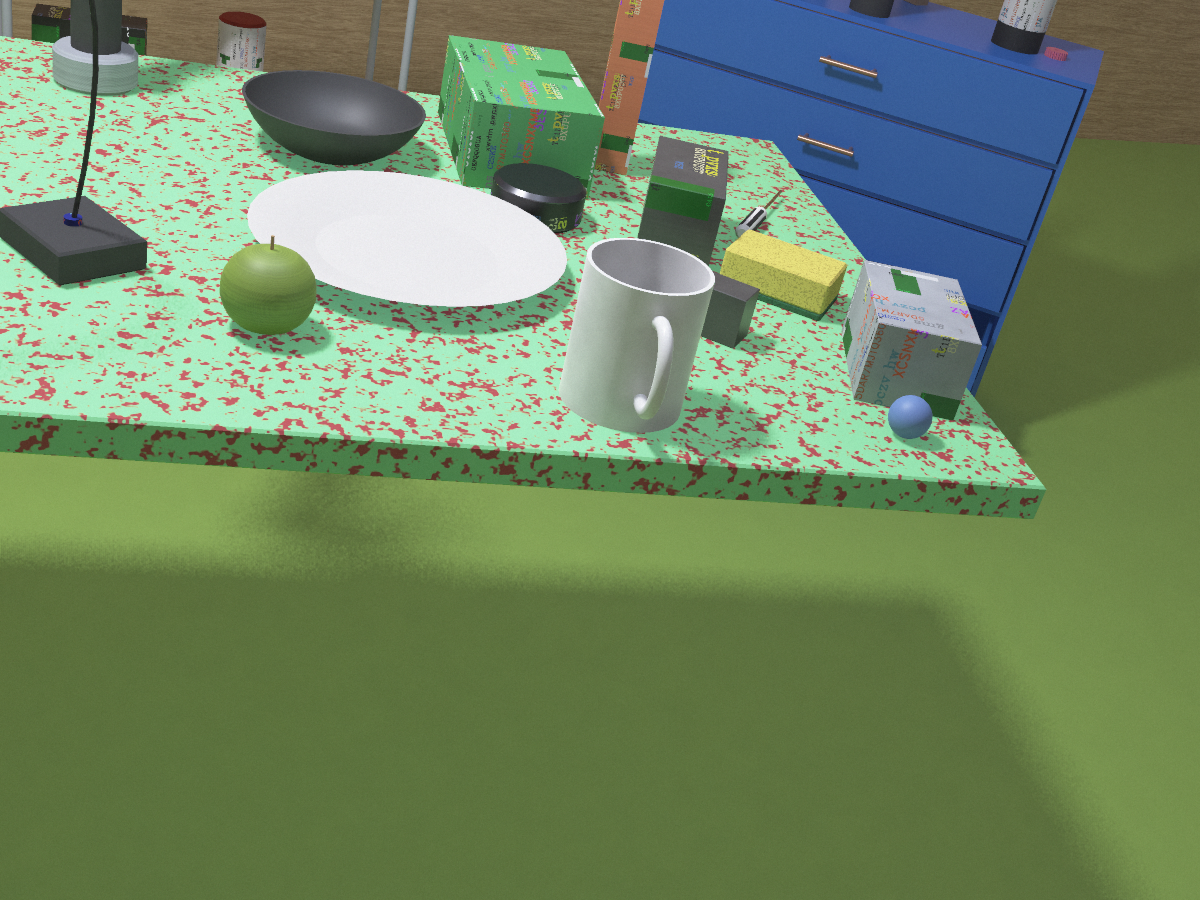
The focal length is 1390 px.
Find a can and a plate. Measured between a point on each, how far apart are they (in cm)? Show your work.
Can: at (542, 194), depth ≈ 121.8 cm
Plate: at (409, 238), depth ≈ 115.9 cm
Offset across the image ≈ 11.8 cm
Depth offset = 121.8 − 115.9 = 5.9 cm
Distance = √(offset across the image² + depth offset²) = √(11.8² + 5.9²) = 13.2 cm
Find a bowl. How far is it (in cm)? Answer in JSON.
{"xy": [332, 112], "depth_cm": 134.6}
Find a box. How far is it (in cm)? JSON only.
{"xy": [909, 338], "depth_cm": 104.5}
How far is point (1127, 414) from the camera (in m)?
3.081
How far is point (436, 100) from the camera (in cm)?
148.8
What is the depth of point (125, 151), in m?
1.206
